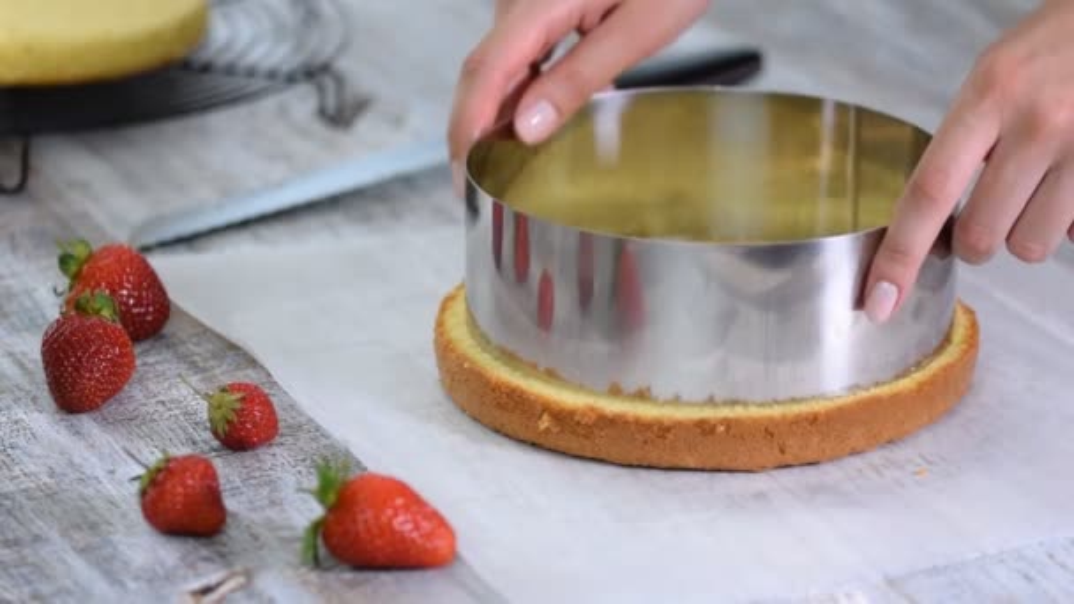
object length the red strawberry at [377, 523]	50 mm
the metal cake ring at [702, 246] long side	176 mm
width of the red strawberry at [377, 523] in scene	30 mm
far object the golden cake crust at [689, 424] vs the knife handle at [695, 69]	The knife handle
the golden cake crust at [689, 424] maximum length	180 mm
